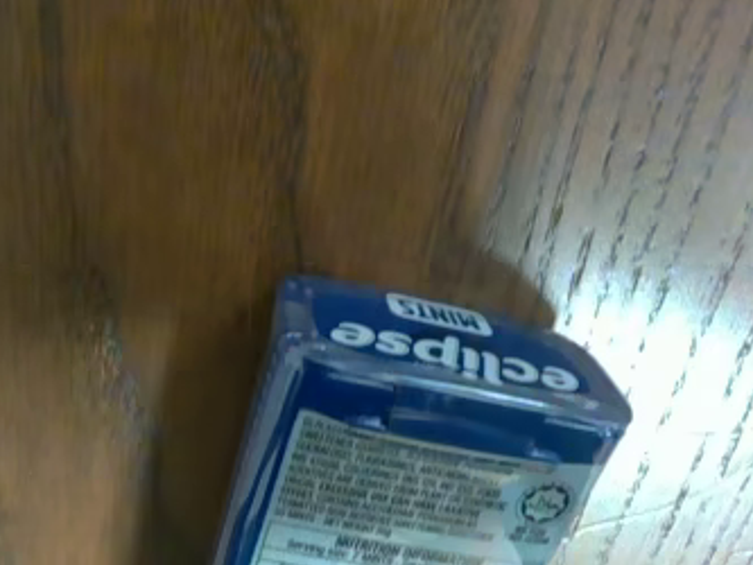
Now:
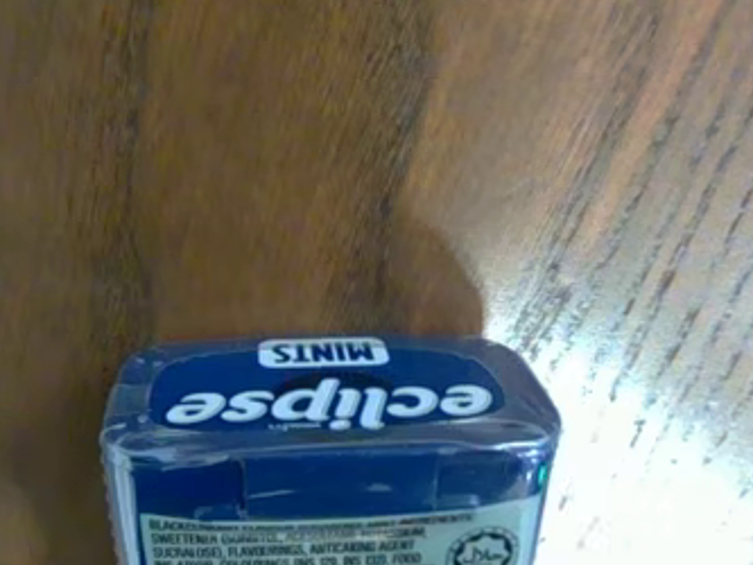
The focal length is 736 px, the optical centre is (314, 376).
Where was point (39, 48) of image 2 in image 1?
out of view
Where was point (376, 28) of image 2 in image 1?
[247, 43]
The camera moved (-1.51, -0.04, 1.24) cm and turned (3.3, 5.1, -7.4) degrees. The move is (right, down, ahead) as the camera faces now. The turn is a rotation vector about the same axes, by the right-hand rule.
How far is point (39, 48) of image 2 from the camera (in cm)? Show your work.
In image 1: out of view, so can't triangulate
Depth ≈ 6.5 cm
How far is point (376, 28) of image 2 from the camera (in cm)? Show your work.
In image 1: (247, 43)
Lens distortion: small
Without the rotation = (247, 43) rotated by (-3.3, -5.1, 7.4) degrees = (223, 80)
Parallax in x = 223 - 376 = -153 px
Pixels from centre = 223 - 314 = -91 px
Depth = (focal length · move right - pixels from centre · move ahead) / parallax = (736 · (-1.51) - (-91) · 1.24) / (-153) = (-1111.36 - (-112.84)) / (-153) = -998.52 / (-153) = 6.5 cm
